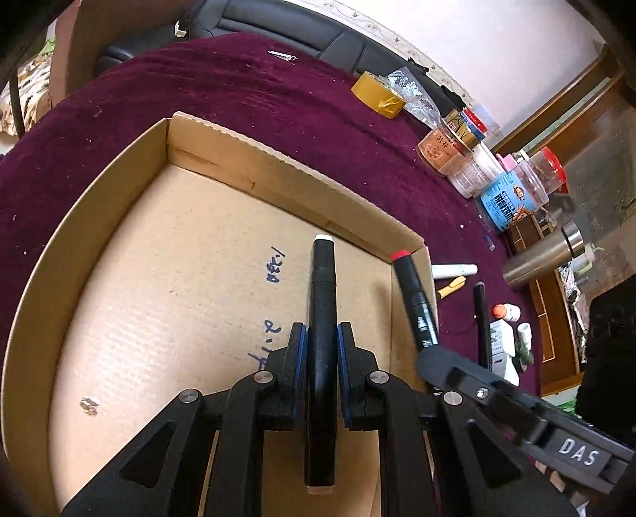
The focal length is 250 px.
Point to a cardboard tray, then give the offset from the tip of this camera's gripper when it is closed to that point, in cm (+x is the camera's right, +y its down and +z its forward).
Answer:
[223, 158], offset (-5.9, -10.1, -0.1)

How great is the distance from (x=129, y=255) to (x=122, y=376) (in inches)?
2.39

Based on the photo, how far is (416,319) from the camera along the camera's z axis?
120mm

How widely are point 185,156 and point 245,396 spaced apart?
141mm

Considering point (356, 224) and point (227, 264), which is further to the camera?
point (356, 224)

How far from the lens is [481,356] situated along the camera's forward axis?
8.44 inches

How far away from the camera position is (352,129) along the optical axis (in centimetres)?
28.3

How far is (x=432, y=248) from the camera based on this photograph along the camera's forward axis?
0.817 ft

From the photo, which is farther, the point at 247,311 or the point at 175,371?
the point at 247,311

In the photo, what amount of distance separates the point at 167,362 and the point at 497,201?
535 millimetres

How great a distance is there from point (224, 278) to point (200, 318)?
0.083 feet

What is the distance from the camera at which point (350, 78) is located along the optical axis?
0.427m

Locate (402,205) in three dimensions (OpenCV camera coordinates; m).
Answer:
(0.092, -0.069, 0.253)

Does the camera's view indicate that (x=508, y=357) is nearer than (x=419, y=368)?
No

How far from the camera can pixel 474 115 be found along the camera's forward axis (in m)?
0.283

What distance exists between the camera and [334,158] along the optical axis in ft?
0.741

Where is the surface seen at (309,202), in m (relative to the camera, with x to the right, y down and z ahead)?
(-0.007, -0.042, 0.153)

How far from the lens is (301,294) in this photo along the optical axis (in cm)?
14.0
